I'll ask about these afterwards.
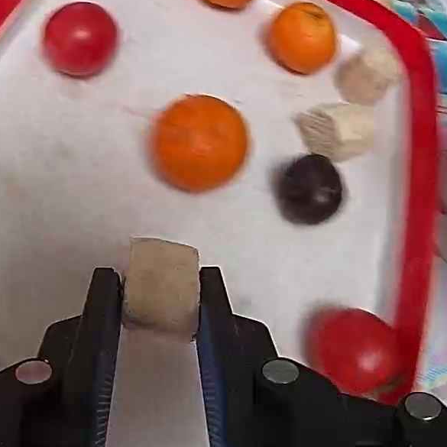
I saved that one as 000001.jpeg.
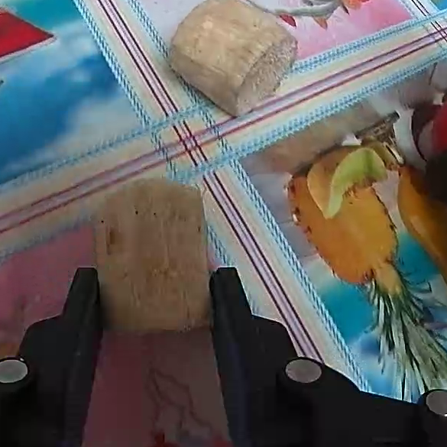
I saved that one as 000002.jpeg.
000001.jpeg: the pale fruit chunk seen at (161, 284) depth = 11 cm
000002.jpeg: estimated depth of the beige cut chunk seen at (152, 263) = 11 cm
